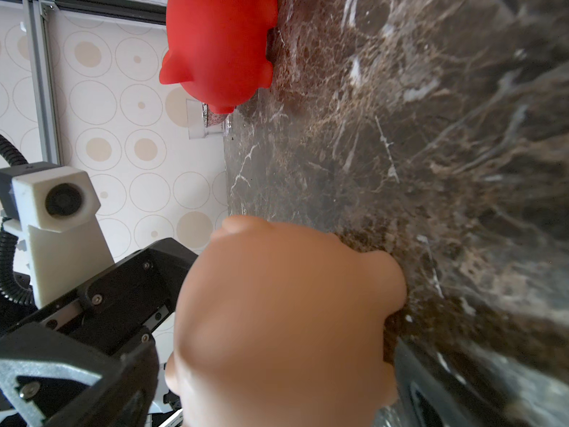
Along the hand's up/down axis, how far is the red piggy bank from the gripper's pointing line in mm? Roughly is fine. Leave out the unit. Use signs: + is down.
Answer:
-113
Quick one: lateral offset from the jaws to the red piggy bank in mm? Roughly is fine. Leave out the unit. Positive means left.
Answer:
55
Ignoring left-right and up-down, how far ahead of the fingers along the tool axis is the red piggy bank in mm? Roughly is fine. Leave out the unit.
Answer:
201
